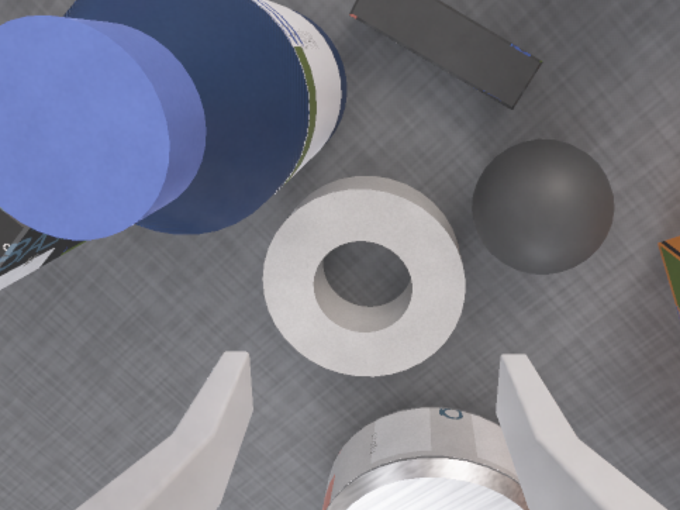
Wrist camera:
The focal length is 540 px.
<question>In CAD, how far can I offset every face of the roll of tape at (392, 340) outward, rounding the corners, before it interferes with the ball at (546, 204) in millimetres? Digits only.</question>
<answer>8</answer>
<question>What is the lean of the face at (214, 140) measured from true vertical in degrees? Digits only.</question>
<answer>30</answer>
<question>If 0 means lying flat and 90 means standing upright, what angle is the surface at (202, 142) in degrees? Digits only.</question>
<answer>88</answer>
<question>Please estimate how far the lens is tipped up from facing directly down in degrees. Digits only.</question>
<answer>22</answer>
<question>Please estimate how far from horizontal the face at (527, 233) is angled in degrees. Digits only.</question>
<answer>23</answer>
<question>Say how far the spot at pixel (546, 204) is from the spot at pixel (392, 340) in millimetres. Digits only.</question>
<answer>69</answer>
